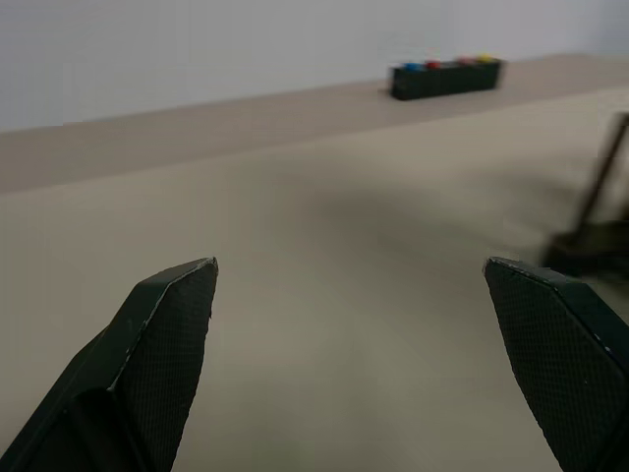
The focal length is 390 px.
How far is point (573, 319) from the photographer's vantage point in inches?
2.65

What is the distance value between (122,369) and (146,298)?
16 mm

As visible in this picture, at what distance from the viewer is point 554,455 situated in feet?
0.239

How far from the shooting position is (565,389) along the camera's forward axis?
6.9 centimetres

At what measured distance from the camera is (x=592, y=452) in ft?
0.206

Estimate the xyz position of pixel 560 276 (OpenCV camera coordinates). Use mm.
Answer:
(50, 8, 79)

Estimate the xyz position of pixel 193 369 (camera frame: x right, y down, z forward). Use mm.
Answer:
(-26, 29, 84)

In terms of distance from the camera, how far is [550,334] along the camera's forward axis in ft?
0.242

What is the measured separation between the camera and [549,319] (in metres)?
0.074

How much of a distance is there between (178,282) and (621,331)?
0.262ft

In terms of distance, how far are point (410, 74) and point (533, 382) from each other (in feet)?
1.861

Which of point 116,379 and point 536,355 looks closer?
point 116,379

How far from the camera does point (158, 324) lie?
0.068m

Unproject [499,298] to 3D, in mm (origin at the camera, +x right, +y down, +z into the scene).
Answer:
(46, 15, 96)

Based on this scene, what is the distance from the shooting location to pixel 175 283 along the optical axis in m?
0.076

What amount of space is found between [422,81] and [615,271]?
0.433 meters

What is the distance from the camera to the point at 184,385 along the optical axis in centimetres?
7.8

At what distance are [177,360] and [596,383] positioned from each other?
0.073 m

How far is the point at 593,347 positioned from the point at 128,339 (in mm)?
75
